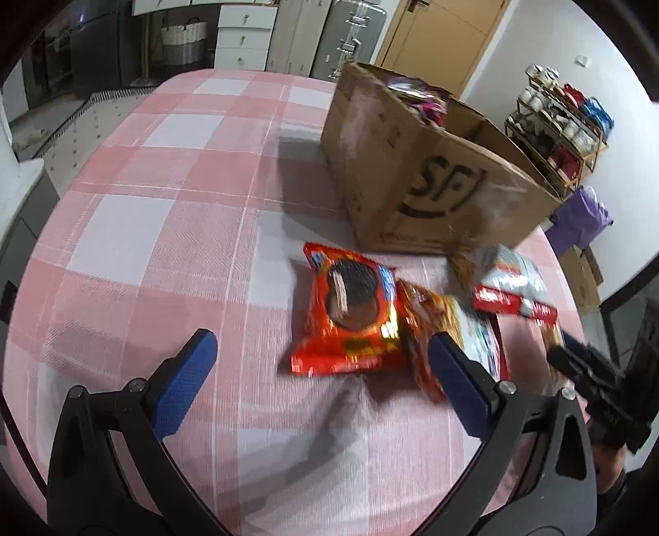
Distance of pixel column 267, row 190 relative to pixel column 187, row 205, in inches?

Roughly 3 inches in a straight line.

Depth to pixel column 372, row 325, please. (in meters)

The camera is 0.15 meters from pixel column 372, row 325.

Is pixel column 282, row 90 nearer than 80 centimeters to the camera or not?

Yes

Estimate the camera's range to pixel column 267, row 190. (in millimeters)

Approximately 232 millimeters.

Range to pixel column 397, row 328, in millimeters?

It's 160 millimeters away.

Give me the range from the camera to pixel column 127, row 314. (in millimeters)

Its depth is about 137 millimeters.

